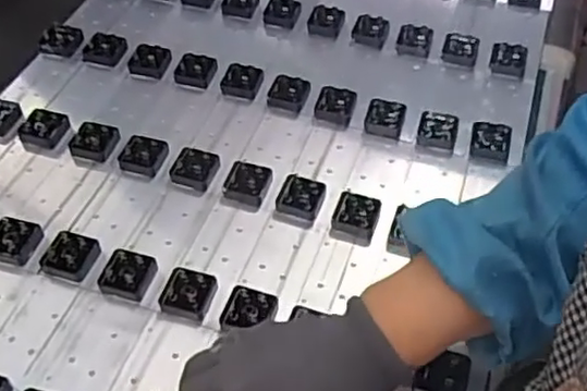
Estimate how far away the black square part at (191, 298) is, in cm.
52.0
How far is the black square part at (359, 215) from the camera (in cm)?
57.1
